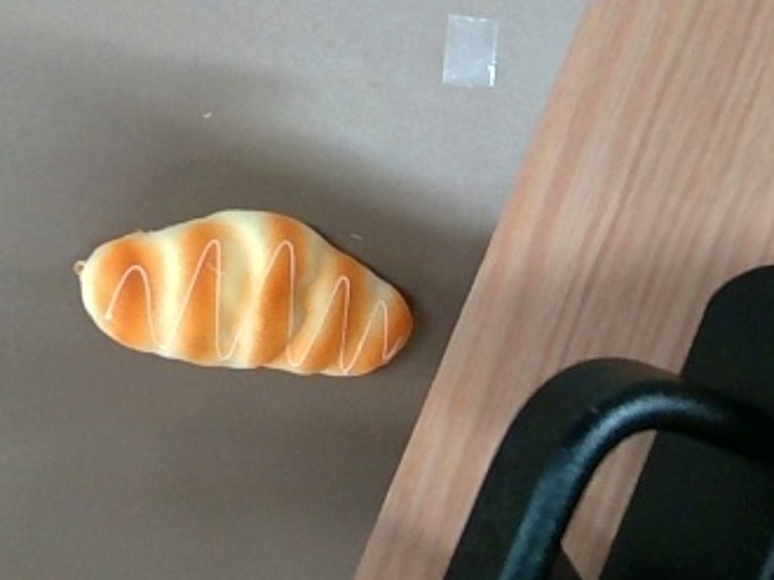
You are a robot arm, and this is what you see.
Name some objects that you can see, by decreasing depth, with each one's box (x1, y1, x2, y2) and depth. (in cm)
clear tape piece: [443, 14, 500, 89], 39.5 cm
toy bread loaf: [75, 211, 413, 376], 34.1 cm

